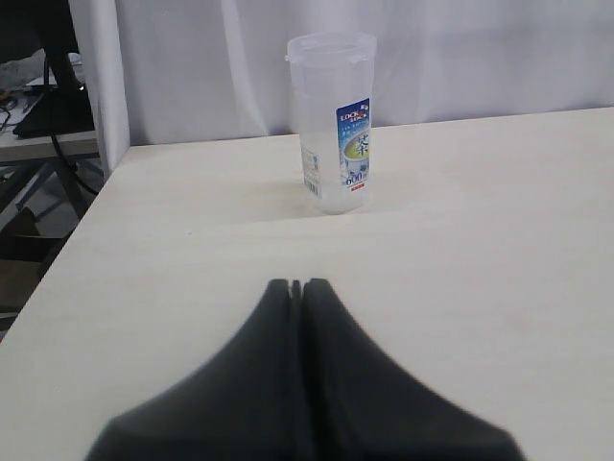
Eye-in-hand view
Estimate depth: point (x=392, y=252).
roughly 43.6 cm
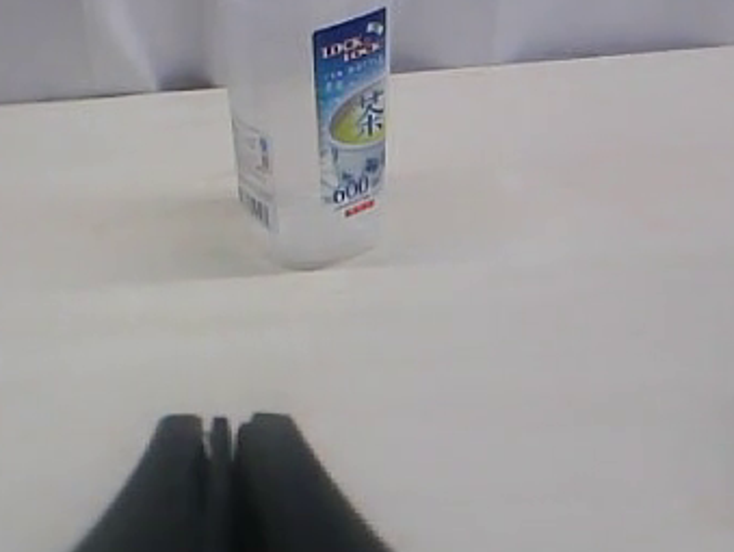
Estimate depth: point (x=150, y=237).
roughly 52.3 cm
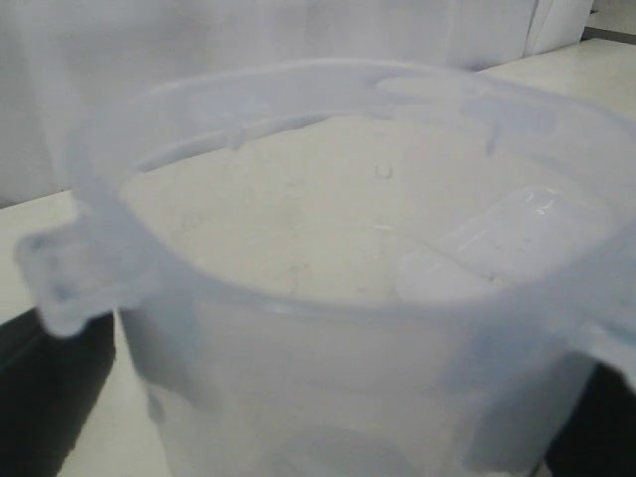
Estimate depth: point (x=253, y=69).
roughly 47.6 cm
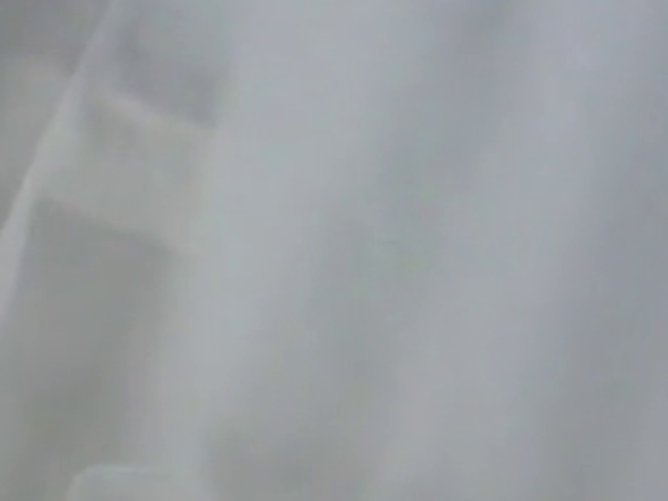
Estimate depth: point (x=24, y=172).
roughly 69.6 cm
